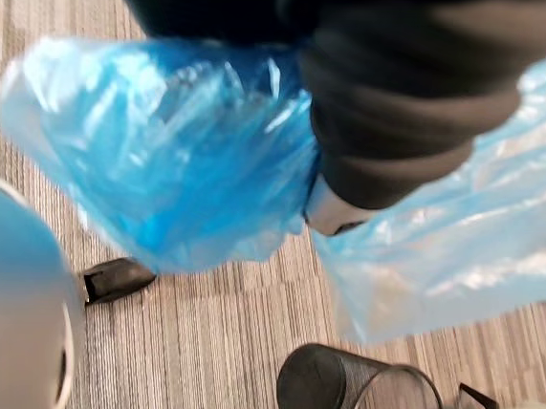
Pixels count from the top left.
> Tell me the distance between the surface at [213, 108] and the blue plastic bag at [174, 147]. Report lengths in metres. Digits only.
0.017
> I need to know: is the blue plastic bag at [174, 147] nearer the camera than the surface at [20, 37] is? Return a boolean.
true
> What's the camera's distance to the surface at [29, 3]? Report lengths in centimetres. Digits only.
56.5
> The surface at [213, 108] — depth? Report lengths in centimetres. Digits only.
8.3
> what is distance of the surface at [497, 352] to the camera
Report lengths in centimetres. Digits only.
108.7
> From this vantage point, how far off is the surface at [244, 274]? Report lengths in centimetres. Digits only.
67.9
